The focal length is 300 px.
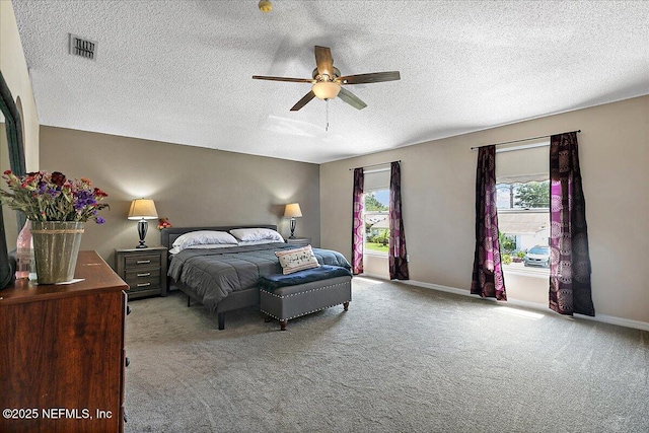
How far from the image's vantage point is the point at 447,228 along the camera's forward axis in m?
4.86

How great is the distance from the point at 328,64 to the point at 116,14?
1.67m

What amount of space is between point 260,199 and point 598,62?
526cm

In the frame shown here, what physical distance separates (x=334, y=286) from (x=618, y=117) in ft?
12.3

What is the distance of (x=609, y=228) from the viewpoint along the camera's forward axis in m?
3.45

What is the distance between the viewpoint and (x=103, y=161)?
459 centimetres

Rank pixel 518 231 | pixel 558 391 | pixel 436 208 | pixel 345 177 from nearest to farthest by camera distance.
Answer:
pixel 558 391, pixel 518 231, pixel 436 208, pixel 345 177

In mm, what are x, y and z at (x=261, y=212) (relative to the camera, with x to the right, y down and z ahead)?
(-1303, -83, 6242)

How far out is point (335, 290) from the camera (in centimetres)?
371

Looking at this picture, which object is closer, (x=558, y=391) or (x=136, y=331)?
(x=558, y=391)

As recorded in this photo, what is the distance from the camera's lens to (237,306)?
338 cm

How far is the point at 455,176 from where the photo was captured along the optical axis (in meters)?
4.76

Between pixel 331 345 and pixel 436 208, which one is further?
pixel 436 208

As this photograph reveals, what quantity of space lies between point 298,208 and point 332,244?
1236 millimetres

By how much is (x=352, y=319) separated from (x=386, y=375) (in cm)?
122

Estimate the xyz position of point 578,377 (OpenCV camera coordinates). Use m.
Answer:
(1.94, 1.23, 2.31)

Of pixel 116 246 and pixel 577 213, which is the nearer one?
pixel 577 213

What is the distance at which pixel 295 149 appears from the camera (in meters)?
5.90

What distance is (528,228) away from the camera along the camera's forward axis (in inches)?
164

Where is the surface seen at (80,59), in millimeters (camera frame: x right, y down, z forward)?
(-2278, -1468, 2836)

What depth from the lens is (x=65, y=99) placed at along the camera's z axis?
354 centimetres

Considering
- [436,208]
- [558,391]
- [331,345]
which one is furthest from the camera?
[436,208]

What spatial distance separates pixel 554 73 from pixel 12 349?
4.27 metres
